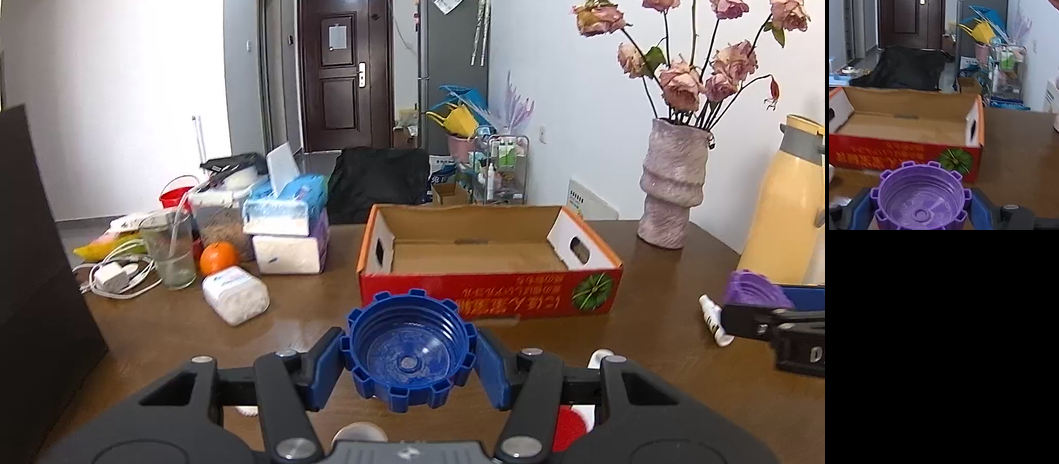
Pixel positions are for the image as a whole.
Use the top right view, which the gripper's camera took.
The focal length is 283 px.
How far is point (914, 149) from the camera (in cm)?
43.3
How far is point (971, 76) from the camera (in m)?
2.786
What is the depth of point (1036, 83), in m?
1.748
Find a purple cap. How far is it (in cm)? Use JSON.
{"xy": [922, 208], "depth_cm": 13.8}
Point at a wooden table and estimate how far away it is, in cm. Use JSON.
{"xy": [1026, 172], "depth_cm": 47.4}
